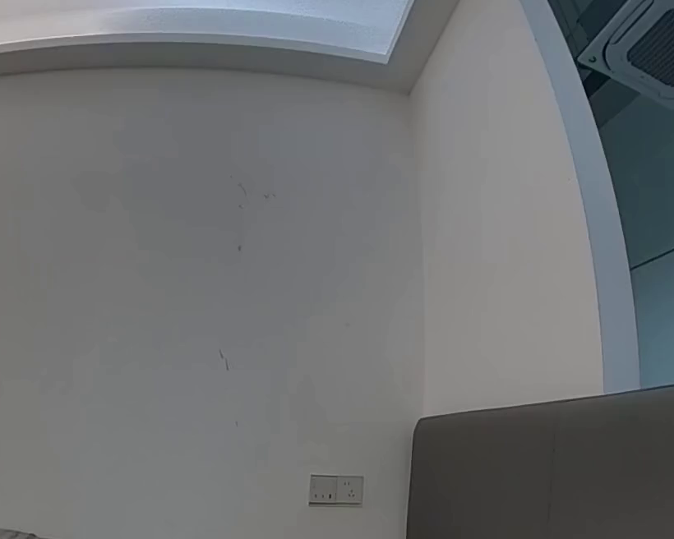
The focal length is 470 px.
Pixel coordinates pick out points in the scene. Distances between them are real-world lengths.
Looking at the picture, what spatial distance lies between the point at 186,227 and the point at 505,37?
1.201m

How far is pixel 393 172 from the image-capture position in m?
1.858

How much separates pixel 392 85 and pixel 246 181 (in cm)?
81.2

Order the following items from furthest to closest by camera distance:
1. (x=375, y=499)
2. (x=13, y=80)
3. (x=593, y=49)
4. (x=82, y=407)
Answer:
1. (x=593, y=49)
2. (x=13, y=80)
3. (x=375, y=499)
4. (x=82, y=407)

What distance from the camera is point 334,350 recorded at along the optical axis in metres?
1.548

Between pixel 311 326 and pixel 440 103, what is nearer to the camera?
pixel 311 326

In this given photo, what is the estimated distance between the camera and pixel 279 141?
179.3 centimetres

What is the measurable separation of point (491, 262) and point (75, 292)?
4.311ft

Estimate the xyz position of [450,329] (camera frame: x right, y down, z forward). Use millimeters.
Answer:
(364, 177, 1460)

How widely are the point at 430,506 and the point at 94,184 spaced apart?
5.195 feet

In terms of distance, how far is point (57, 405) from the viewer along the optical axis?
1.265 m

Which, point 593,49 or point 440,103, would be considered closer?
point 440,103

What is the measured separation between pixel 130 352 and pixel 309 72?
1.360 metres

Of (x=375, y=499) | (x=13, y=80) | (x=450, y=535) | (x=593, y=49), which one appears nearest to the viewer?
(x=450, y=535)

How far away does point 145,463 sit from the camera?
127.4 cm

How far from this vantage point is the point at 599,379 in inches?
31.38

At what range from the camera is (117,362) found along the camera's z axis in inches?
53.70

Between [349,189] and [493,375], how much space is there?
909mm

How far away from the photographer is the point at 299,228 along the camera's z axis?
167.6 cm

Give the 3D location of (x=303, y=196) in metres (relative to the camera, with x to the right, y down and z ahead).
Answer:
(-0.117, -0.270, 1.727)

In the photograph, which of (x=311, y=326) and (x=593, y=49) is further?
(x=593, y=49)

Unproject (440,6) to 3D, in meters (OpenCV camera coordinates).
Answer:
(0.414, -0.977, 1.576)

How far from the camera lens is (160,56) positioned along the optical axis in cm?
176.5
